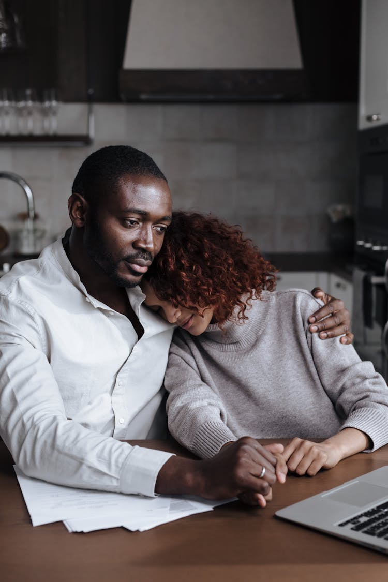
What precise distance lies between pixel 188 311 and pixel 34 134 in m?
2.57

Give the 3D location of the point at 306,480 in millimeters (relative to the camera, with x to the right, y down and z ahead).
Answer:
(184, 312, 1132)

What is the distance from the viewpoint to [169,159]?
3.86 m

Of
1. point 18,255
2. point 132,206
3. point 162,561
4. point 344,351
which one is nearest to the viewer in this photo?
point 162,561

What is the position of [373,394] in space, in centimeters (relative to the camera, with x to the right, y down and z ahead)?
(36, 21, 137)

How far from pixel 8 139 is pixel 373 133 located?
1.84 m

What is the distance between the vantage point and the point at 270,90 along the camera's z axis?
11.3ft

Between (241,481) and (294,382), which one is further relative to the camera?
(294,382)

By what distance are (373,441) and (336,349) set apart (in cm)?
28

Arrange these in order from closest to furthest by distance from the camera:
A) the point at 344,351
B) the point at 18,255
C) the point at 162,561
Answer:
1. the point at 162,561
2. the point at 344,351
3. the point at 18,255

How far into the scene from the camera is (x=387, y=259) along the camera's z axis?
9.01 feet

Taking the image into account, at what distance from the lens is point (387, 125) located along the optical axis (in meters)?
2.82

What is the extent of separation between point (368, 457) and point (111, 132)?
293cm

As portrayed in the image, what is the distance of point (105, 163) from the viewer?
1283 millimetres

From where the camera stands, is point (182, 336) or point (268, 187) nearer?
point (182, 336)

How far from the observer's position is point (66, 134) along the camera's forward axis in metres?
3.75

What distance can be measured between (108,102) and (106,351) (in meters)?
2.68

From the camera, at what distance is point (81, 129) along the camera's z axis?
3.76 meters

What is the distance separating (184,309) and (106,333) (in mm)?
181

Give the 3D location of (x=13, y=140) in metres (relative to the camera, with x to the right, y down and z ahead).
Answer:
(-0.94, -0.78, 3.58)

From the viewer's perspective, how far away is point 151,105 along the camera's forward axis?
3.81 meters

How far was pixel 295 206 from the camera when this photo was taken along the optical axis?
3.95 meters

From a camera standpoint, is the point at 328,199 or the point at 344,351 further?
the point at 328,199
